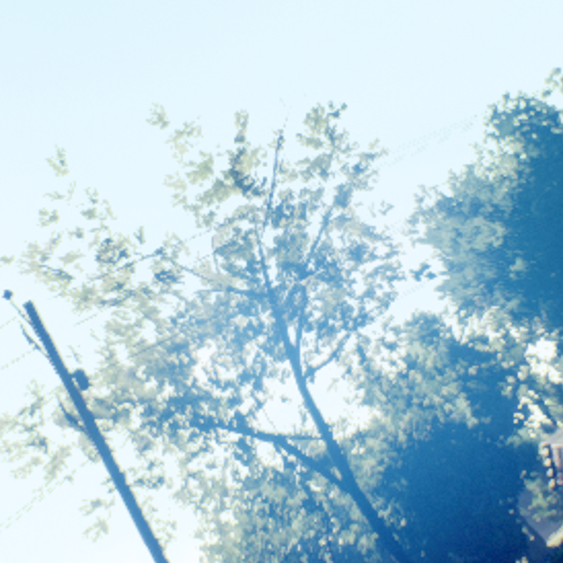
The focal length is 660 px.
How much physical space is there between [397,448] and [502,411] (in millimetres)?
25939

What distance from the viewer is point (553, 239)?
6277 cm

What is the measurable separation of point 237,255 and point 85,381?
13838 mm

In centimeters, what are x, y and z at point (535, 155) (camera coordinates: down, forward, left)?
(-1183, 6108, -2369)

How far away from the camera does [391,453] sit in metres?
57.6

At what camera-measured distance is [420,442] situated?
5927 centimetres

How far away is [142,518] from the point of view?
1076cm

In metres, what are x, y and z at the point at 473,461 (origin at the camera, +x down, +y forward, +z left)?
(16.99, 62.36, -18.13)

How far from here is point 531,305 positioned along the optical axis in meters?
58.8

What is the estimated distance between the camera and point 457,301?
213 feet

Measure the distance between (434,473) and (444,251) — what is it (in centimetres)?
2197

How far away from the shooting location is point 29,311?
1296 cm

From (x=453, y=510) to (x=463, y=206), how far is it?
29639mm

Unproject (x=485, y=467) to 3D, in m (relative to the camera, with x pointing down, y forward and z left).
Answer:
(17.24, 61.17, -18.93)

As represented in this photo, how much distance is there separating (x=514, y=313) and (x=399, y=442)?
15878 millimetres

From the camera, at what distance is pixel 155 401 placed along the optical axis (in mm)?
24616

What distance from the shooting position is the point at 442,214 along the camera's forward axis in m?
66.1
